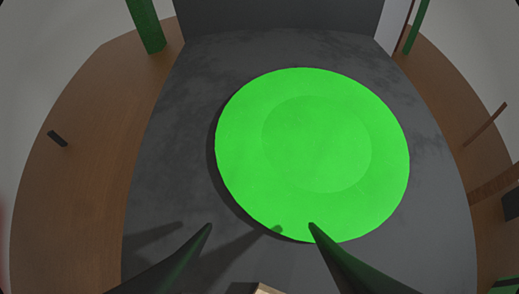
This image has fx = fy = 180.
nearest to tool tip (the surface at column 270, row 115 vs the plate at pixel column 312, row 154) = The plate at pixel column 312, row 154
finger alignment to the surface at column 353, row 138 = 11.8 centimeters to the right and 6.8 centimeters up
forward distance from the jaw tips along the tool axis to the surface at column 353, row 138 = 8.4 centimeters
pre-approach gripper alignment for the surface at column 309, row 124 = 6.3 centimeters to the right and 8.6 centimeters up
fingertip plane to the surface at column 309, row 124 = 9.9 centimeters
